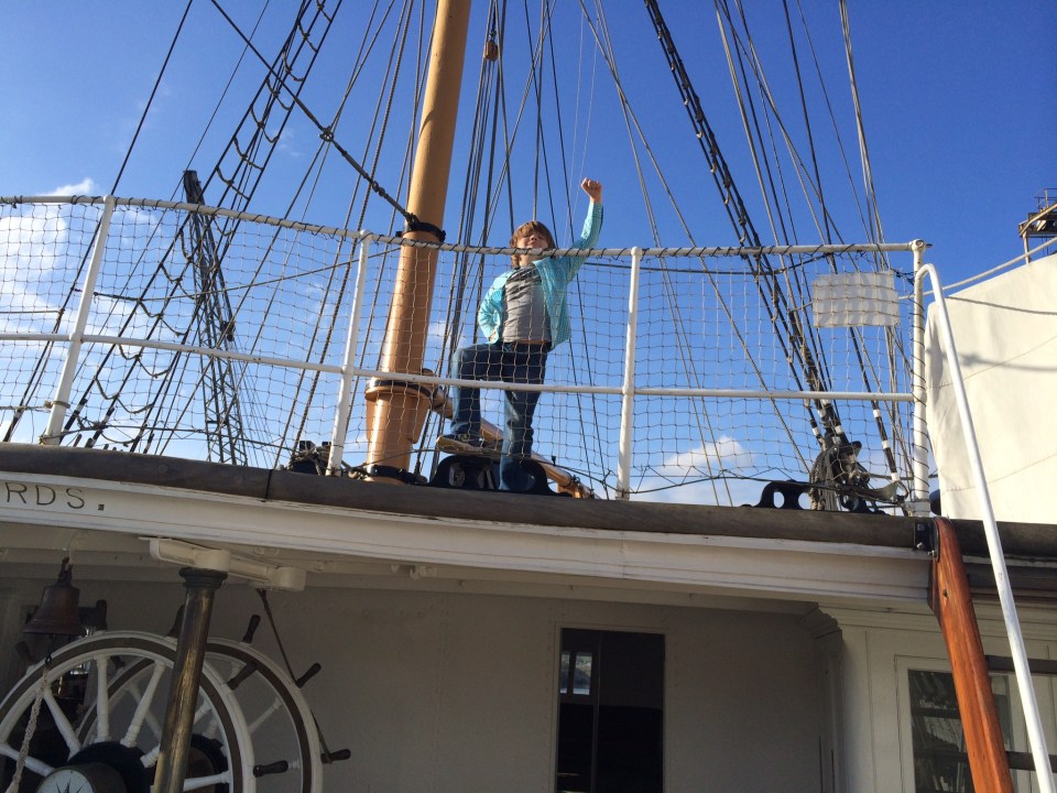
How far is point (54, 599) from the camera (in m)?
3.842
